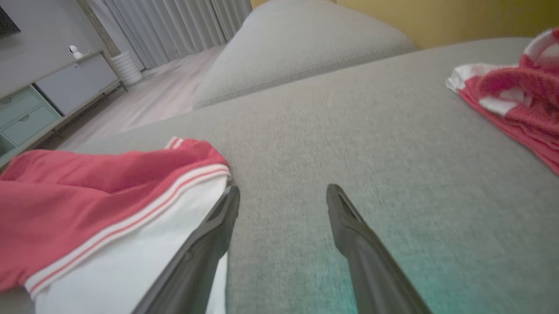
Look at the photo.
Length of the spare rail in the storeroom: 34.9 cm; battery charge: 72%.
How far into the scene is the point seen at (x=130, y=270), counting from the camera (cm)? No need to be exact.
about 13 cm

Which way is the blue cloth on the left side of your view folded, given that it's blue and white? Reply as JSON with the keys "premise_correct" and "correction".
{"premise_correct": false, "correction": "The cloth on the left is red and white, not blue and white."}

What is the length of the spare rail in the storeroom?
34.9 cm

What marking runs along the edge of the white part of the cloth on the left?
A red stripe

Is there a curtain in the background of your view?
Yes, there is.

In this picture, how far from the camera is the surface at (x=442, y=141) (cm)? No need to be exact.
about 15 cm

